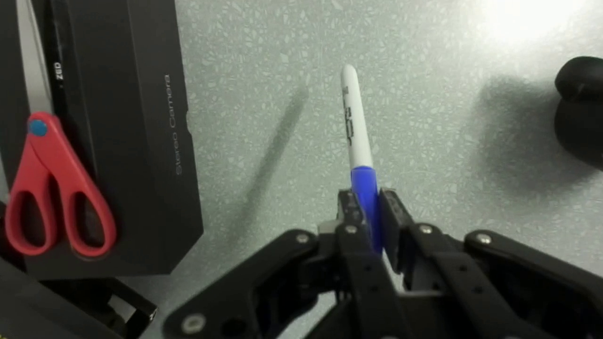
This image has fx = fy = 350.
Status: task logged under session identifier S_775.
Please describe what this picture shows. A black gripper holds a white and blue pen or marker above a speckled grey surface, with red-handled scissors lying on a black box to the left and a black object to the right.
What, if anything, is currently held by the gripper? The gripper is holding a white and blue pen or marker.
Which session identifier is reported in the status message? The reported session identifier is S_775.
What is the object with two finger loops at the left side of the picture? A pair of red-handled scissors
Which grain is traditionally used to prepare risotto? Rice
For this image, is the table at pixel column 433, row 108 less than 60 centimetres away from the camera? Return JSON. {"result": true}
